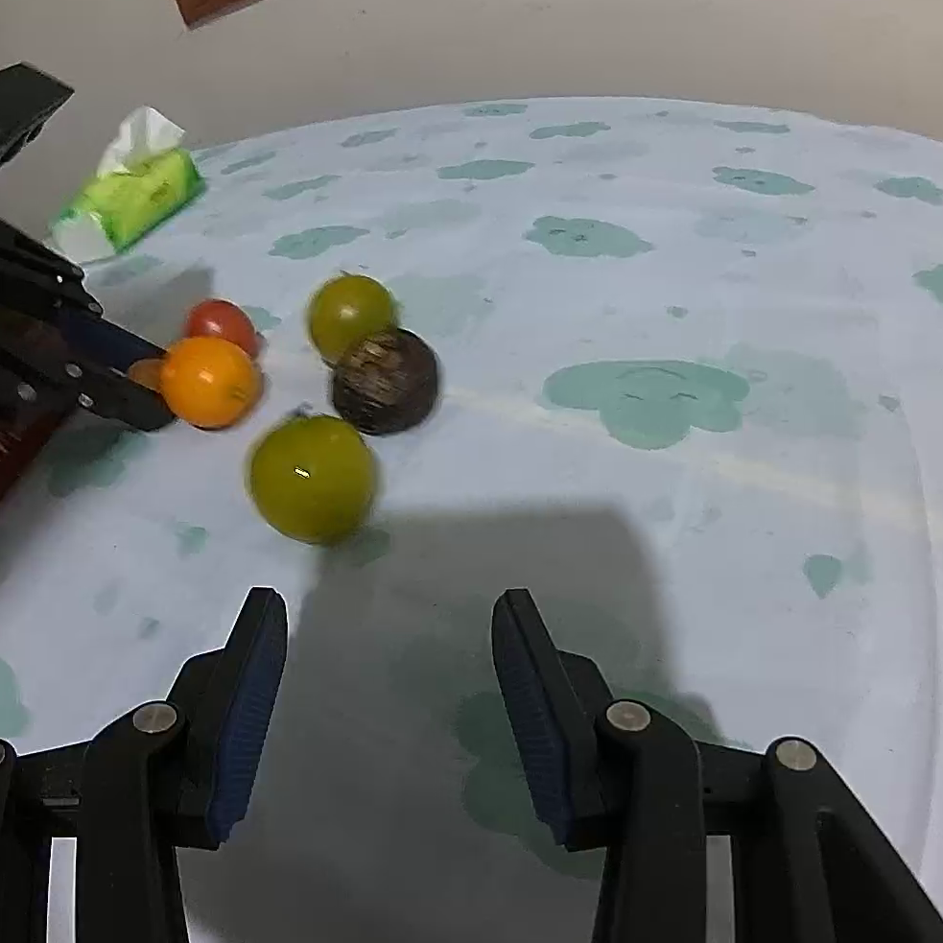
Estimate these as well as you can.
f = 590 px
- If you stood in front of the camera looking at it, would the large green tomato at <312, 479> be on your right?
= yes
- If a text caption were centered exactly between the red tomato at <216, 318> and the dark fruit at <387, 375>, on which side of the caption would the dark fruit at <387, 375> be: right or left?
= right
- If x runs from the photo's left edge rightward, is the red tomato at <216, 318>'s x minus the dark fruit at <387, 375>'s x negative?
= yes
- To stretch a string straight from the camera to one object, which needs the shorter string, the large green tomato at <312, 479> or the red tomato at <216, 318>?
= the large green tomato
